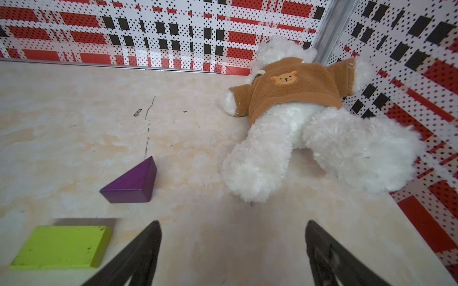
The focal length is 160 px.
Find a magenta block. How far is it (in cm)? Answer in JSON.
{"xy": [131, 189], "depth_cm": 16.3}
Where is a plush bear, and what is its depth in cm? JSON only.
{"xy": [366, 152], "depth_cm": 14.3}
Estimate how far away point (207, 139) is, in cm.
25.7
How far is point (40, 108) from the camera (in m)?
0.255
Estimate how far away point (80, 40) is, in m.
0.381
